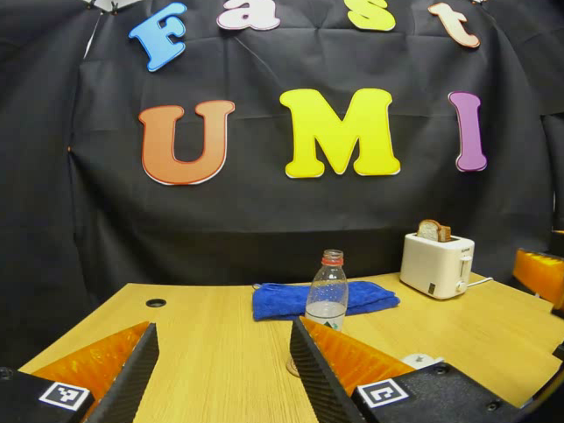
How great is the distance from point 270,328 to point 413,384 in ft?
1.531

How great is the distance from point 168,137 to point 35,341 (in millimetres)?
826

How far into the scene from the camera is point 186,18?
28.78 inches

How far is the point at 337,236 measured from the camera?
29.63 inches

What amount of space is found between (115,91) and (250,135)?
0.489 meters

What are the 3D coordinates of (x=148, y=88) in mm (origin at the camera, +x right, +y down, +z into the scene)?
(-406, -449, 726)

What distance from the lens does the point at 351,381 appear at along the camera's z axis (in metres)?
0.091

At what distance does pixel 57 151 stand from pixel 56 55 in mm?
405

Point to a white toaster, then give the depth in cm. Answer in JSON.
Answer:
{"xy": [437, 265], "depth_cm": 58.8}

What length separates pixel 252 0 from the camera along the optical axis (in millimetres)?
730

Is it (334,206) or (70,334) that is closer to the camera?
(70,334)

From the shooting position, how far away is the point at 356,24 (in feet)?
2.404

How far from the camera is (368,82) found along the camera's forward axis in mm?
745

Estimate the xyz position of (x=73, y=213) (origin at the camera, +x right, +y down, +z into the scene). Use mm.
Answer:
(-624, 8, 664)

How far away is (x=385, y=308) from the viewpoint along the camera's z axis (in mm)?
570

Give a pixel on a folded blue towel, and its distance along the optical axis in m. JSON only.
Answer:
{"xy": [370, 298], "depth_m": 0.582}

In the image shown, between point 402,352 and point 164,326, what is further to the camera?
point 164,326

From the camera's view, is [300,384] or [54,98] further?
[54,98]

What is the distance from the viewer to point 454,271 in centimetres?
55.3

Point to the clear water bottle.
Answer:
[327,298]
